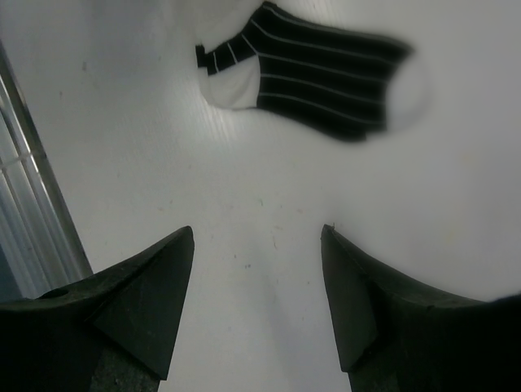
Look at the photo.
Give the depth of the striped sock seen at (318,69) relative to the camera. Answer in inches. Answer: 10.9 inches
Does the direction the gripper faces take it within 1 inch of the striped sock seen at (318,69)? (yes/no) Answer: no
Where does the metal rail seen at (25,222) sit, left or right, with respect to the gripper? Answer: left
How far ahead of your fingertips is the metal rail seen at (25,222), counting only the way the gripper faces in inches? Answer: 5.0 inches
